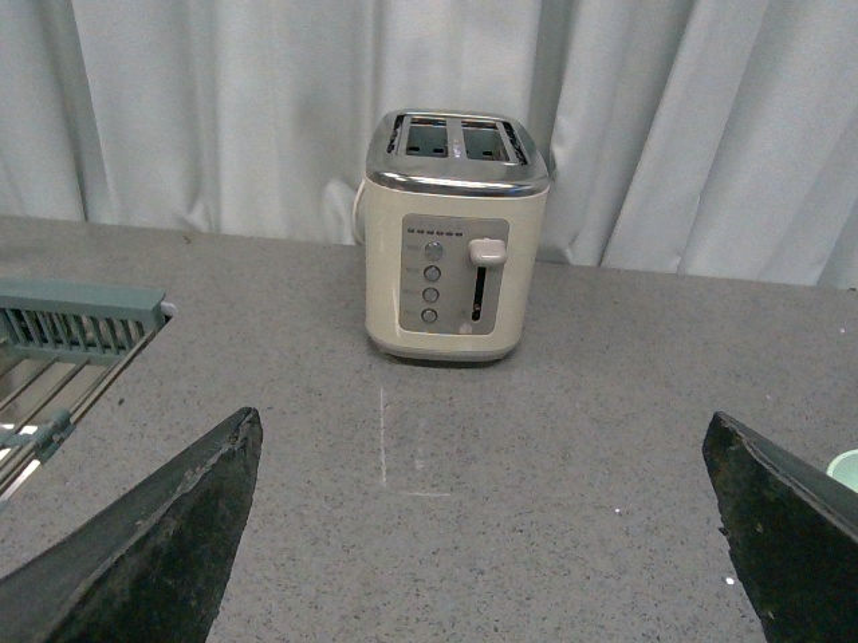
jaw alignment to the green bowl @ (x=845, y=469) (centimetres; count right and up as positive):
[27, -20]
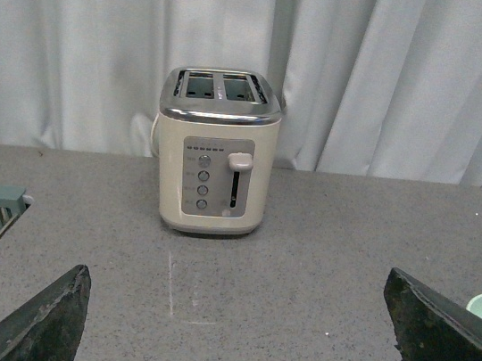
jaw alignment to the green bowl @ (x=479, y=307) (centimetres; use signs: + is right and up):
[27, -20]
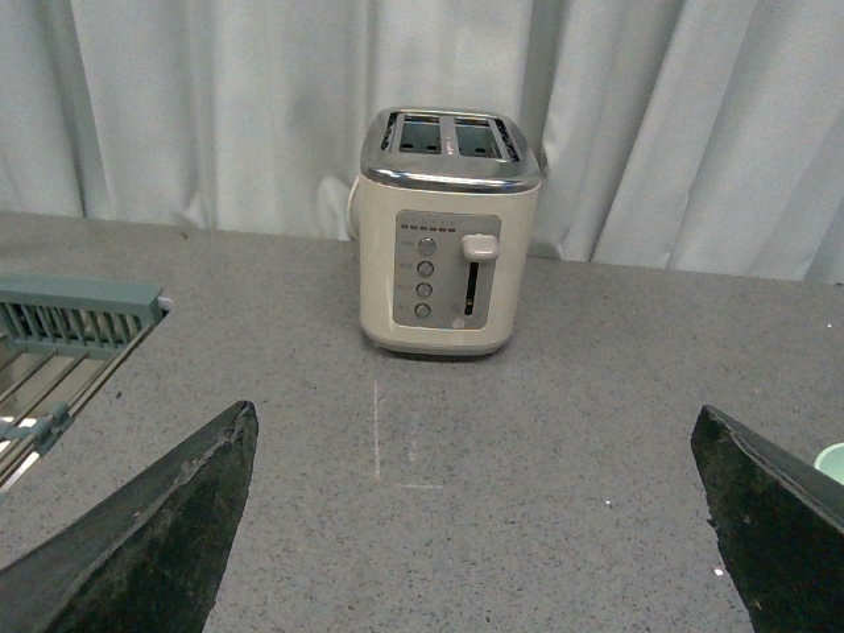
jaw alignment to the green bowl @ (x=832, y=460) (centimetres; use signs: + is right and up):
[27, -20]
